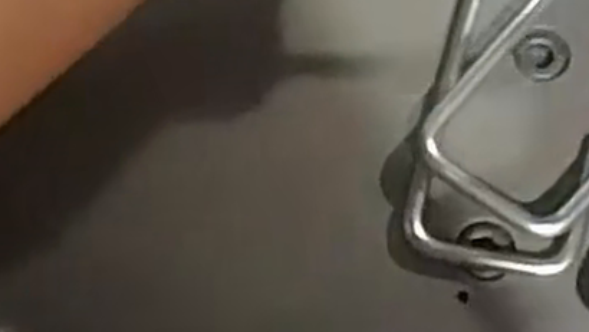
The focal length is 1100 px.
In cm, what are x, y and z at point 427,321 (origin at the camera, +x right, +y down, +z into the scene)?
(3.8, 4.4, 31.1)

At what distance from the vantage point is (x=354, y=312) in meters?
0.312

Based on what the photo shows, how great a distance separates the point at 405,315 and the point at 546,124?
71 mm

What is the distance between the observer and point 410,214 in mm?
313

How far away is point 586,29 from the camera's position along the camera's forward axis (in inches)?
13.08

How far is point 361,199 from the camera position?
0.319 m

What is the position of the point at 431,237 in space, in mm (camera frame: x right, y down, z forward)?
(39, 20, 311)

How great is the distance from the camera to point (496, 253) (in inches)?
12.33

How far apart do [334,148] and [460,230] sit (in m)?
0.044

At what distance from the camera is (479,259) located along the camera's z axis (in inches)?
12.29

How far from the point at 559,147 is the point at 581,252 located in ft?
0.107

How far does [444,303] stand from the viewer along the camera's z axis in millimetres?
311

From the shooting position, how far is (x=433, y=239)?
0.311 metres

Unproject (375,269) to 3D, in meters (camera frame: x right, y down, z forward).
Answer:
(0.023, 0.030, 0.315)

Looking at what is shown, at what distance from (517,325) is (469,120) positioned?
62 millimetres

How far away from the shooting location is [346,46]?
13.10 inches

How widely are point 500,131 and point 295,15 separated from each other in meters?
0.072
